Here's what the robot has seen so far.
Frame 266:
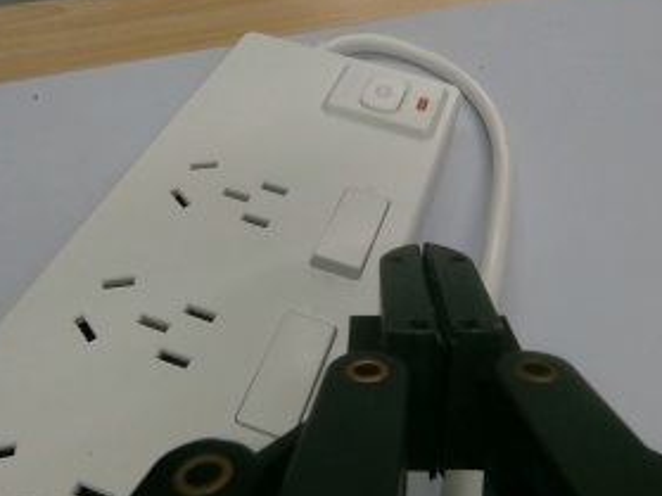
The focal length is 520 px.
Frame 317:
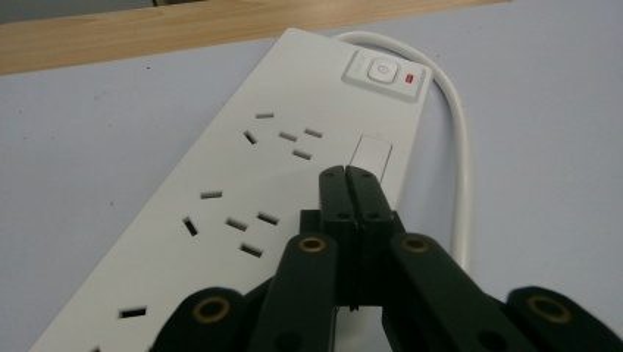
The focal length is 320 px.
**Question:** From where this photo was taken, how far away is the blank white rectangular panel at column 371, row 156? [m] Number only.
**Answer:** 0.131

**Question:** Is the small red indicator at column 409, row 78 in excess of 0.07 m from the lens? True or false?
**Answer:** true

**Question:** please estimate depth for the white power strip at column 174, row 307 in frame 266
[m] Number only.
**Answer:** 0.131

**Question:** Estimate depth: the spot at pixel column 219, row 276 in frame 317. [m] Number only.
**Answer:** 0.102

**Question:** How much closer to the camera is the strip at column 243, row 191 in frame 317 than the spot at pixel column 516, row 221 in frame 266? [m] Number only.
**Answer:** 0.061

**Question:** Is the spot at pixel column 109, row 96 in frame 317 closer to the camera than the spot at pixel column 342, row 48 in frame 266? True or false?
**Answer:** true

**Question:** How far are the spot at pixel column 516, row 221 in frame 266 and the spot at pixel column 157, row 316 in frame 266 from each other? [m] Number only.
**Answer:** 0.123

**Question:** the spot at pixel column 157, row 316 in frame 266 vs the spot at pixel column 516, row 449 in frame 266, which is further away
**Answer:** spot at pixel column 157, row 316 in frame 266

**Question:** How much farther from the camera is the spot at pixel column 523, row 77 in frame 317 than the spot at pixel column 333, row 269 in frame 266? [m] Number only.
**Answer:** 0.071

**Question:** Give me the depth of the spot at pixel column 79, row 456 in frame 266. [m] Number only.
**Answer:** 0.110

